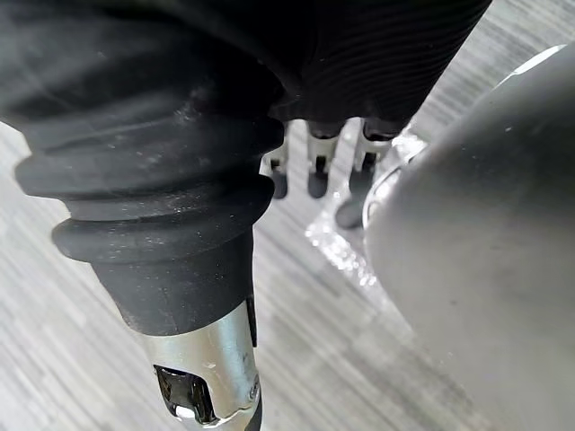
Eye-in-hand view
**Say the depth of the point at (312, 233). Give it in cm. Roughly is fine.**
62

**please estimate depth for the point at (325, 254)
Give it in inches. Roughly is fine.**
24

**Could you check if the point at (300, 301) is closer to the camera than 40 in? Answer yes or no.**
yes

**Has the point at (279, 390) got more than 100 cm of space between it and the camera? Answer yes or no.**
no

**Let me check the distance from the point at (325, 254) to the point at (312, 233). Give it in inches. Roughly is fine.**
2

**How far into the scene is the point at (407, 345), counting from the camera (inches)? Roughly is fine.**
23

